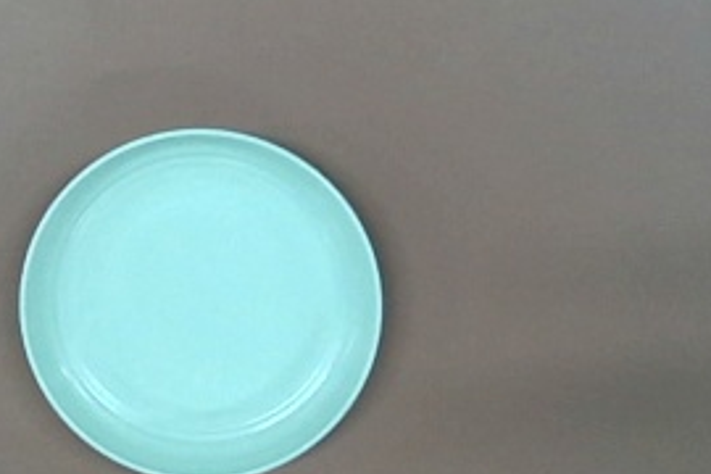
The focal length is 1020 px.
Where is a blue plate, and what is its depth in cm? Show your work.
Position in the image: (198, 283)
Edge pixels: (22, 305), (380, 305)
Apparent size = 380 - 22 = 358 px
True size ~ 19.8 cm
Distance = focal length * true size / apparent size = 1020 * 19.8 / 358 = 56.4 cm
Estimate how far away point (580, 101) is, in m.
0.562
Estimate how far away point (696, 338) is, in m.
0.582
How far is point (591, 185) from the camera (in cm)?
56.9
